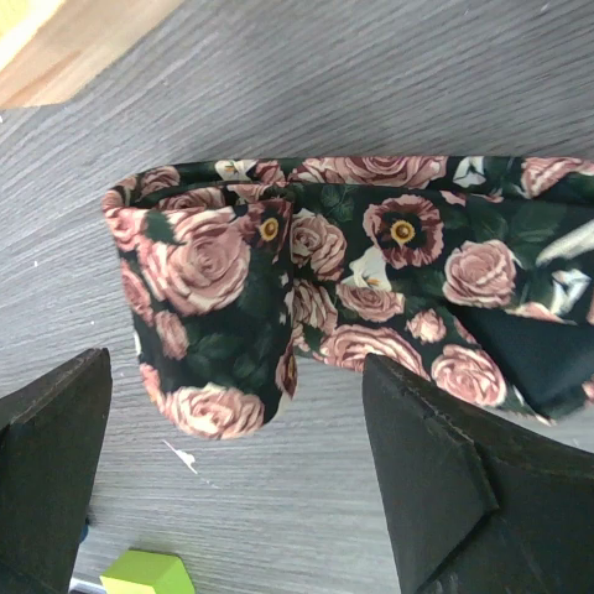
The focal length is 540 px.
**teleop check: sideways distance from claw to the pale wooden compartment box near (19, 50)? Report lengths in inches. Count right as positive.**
-2.6

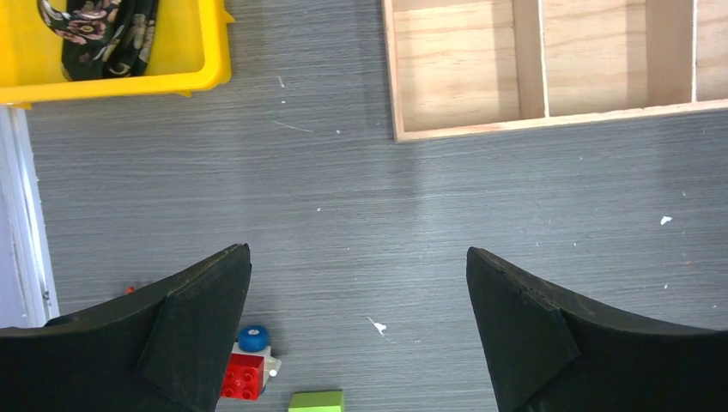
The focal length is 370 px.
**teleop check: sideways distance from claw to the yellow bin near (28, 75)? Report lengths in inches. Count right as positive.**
-12.0

